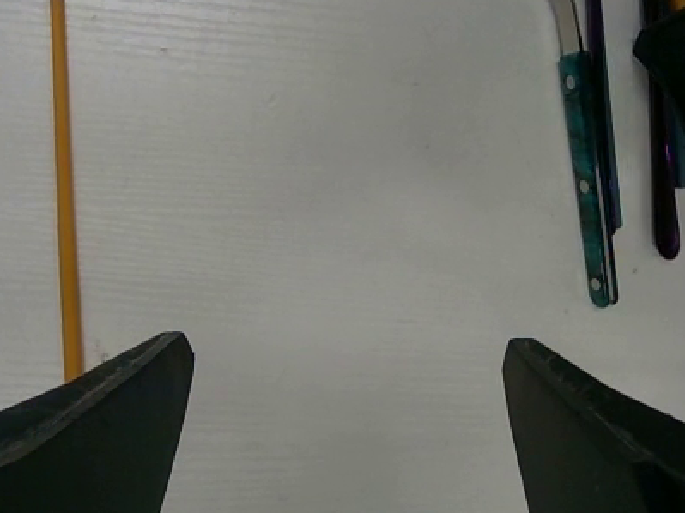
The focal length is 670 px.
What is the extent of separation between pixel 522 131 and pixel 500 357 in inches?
4.02

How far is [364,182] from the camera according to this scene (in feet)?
0.931

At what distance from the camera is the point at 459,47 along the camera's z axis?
0.284 meters

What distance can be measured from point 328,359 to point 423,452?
6.3cm

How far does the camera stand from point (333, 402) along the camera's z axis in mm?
293

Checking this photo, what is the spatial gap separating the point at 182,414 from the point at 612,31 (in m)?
0.252

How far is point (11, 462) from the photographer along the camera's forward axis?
7.9 centimetres

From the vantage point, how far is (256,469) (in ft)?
0.953

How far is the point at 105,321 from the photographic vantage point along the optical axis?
27.3 centimetres

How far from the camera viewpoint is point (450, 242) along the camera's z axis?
293mm

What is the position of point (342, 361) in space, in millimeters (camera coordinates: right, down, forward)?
(0, 46, 291)

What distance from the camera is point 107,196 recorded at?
0.267 metres

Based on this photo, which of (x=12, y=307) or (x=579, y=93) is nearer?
(x=12, y=307)

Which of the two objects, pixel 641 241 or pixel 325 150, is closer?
pixel 325 150

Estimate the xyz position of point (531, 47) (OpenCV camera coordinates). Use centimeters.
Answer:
(8.2, -9.1, 28.9)

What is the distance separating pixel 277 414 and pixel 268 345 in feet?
0.101

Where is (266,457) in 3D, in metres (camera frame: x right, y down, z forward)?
(-0.033, 0.087, 0.291)

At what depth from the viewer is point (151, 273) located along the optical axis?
274 mm

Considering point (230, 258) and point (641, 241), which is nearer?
point (230, 258)

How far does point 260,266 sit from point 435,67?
0.365 ft

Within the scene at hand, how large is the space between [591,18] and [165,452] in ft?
0.839
